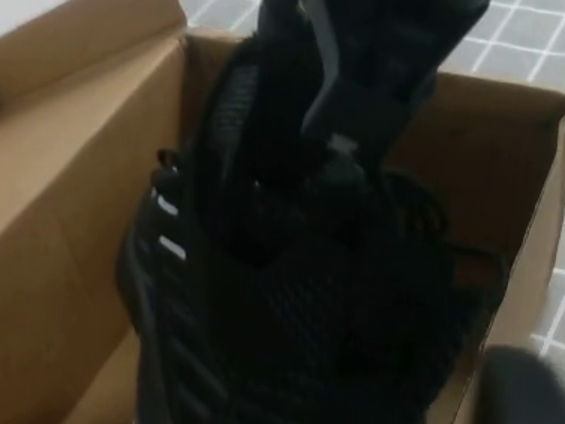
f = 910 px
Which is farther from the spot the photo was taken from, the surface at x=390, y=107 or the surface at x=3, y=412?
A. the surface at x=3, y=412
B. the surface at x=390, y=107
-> A. the surface at x=3, y=412
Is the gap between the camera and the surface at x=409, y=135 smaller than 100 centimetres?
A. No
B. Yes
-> B. Yes
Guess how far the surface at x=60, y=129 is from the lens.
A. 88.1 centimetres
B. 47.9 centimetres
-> B. 47.9 centimetres
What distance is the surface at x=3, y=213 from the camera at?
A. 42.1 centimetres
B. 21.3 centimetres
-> A. 42.1 centimetres
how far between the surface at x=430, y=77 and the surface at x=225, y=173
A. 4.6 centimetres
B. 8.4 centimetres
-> B. 8.4 centimetres
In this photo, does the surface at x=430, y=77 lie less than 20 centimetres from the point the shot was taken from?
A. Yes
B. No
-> B. No
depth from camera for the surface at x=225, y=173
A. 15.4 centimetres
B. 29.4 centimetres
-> B. 29.4 centimetres
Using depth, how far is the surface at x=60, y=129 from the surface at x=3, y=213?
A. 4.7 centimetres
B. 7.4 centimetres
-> B. 7.4 centimetres
